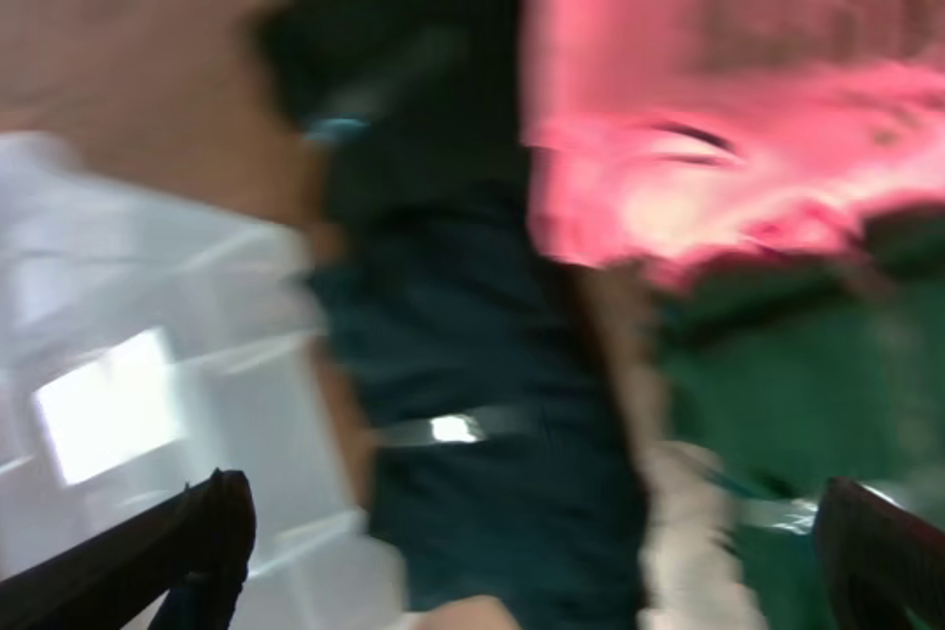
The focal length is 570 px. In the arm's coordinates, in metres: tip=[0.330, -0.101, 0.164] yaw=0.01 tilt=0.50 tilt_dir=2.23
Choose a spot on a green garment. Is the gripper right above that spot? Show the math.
Green garment: pixel (837, 370)
Where the gripper would land: (654, 376)
Error right in the image ≈ 0.067 m
Error up in the image ≈ 0.012 m
Image right, in the arm's axes = (cos(yaw), sin(yaw)) = (cos(0.01), sin(0.01)) = (1.000, 0.010)
Image up, in the arm's axes = (-sin(yaw), cos(yaw)) = (-0.010, 1.000)
Move = error right × image right + error up × image up = 0.067 × (1.000, 0.010) + 0.012 × (-0.010, 1.000) = (0.067, 0.013) m
Goal = tip + move = (0.330, -0.101) + (0.067, 0.013) = (0.397, -0.088) m
Distance to move = √(0.067² + 0.013²) = 0.068 m
Lined up (within 0.02 m)? 0.068 ≥ 0.02, so no
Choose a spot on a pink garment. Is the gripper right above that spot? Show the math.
Pink garment: pixel (767, 140)
Where the gripper would land: (654, 376)
Error right in the image ≈ 0.043 m
Error up in the image ≈ 0.094 m
Image right, in the arm's axes = (cos(yaw), sin(yaw)) = (cos(0.01), sin(0.01)) = (1.000, 0.010)
Image up, in the arm's axes = (-sin(yaw), cos(yaw)) = (-0.010, 1.000)
Move = error right × image right + error up × image up = 0.043 × (1.000, 0.010) + 0.094 × (-0.010, 1.000) = (0.042, 0.094) m
Goal = tip + move = (0.330, -0.101) + (0.042, 0.094) = (0.372, -0.007) m
Distance to move = √(0.042² + 0.094²) = 0.103 m
Lined up (within 0.02 m)? 0.103 ≥ 0.02, so no
